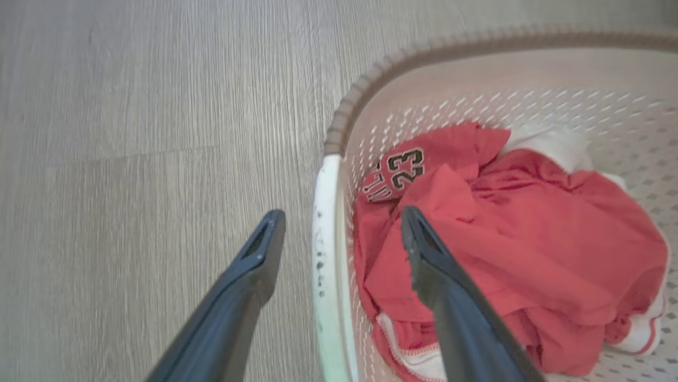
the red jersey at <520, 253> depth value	8.2 in.
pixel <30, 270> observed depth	11.7 in.
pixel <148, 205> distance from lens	12.1 in.
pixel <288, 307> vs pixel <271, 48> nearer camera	Pixel <288, 307>.
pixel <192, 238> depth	11.8 in.
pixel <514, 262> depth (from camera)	8.2 in.
